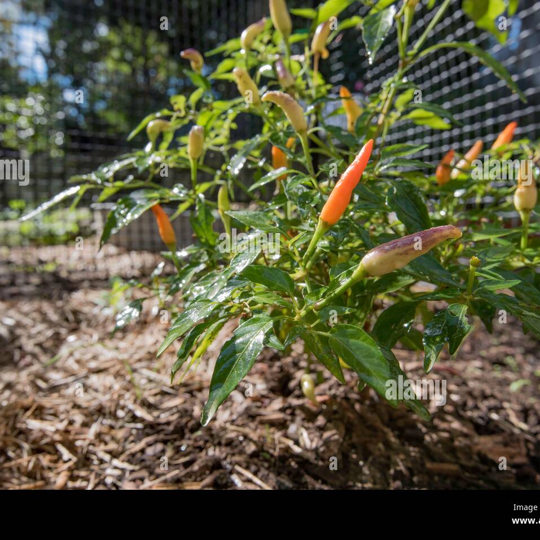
Say the depth of the glossy green leaf seen at [236, 361]. [inches] Leave out the unit. 8.5
How far from the camera would you say the spot at pixel [339, 337] is in inches? Leave out the unit. 8.4
I want to know how far the spot at pixel [371, 361] is from the camera. [inches] Leave out the unit. 8.1
If I'm looking through this camera, how far away is the orange chili pepper seen at [339, 199] in inches? Leave out the unit. 9.2
